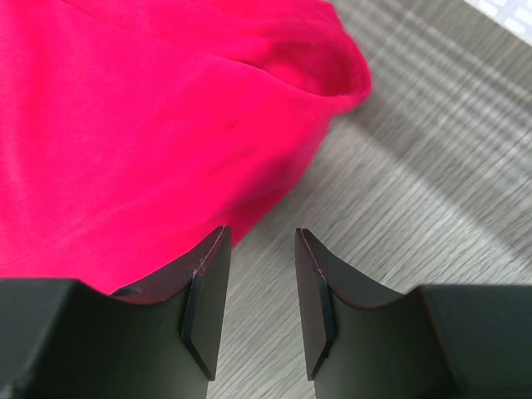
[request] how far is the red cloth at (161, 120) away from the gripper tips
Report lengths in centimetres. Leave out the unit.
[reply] 8.3
